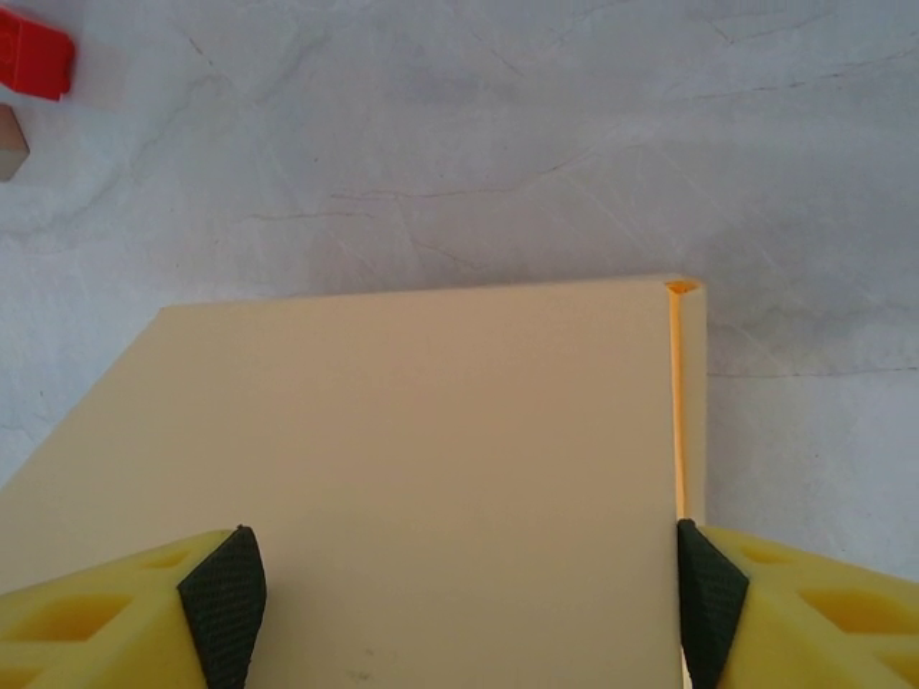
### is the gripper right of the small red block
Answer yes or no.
yes

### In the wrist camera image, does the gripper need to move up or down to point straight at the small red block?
up

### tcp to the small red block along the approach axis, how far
21.9 cm

